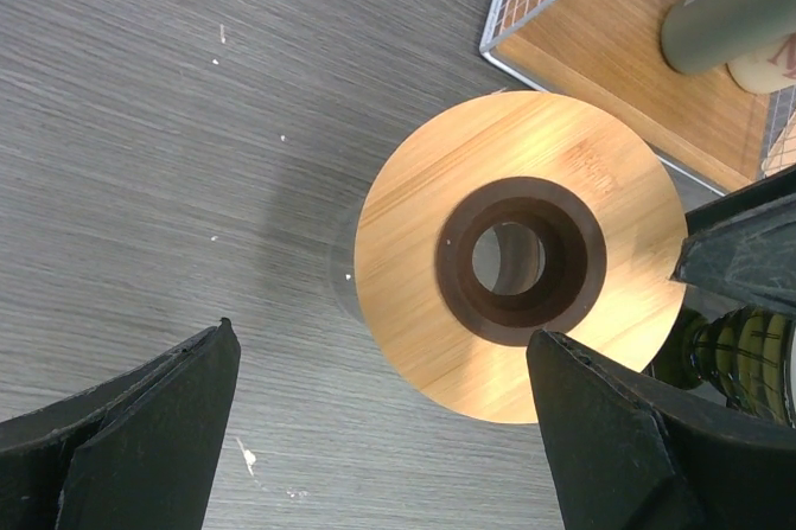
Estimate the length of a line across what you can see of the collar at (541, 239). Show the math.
Real size ~ 11.8 cm
Endpoints: (369, 328), (668, 175)
Size in pixels = sqrt((668 - 369)**2 + (328 - 175)**2) = 336 px
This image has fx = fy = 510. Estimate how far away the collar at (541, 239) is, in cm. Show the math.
Distance = focal length * real size / size in pixels = 510 * 11.8 / 336 = 17.9 cm
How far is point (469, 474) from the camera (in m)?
0.348
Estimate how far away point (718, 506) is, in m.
0.065
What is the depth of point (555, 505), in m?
0.376
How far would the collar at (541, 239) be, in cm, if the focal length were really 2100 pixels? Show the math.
Distance = focal length * real size / size in pixels = 2100 * 11.8 / 336 = 73.8 cm
